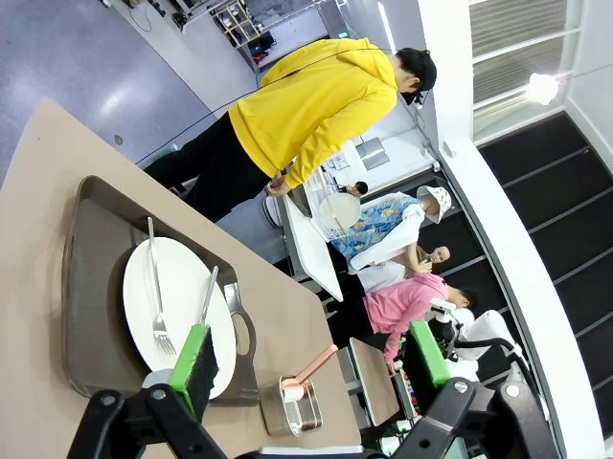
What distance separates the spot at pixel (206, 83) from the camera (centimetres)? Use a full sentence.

Along the camera's viewing axis, the spot at pixel (206, 83) is 345.4 centimetres out.

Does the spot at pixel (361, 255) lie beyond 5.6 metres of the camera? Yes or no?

no

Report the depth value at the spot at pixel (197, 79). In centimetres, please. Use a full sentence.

The range from the camera to the spot at pixel (197, 79) is 326.7 centimetres.

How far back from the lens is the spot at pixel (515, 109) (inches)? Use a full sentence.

In camera coordinates, the spot at pixel (515, 109) has a depth of 141.5 inches.

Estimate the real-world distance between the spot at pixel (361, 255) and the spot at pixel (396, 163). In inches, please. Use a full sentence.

The vector from the spot at pixel (361, 255) to the spot at pixel (396, 163) has a length of 93.4 inches.

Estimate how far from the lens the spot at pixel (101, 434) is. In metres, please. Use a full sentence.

In this image, the depth of the spot at pixel (101, 434) is roughly 0.070 metres.

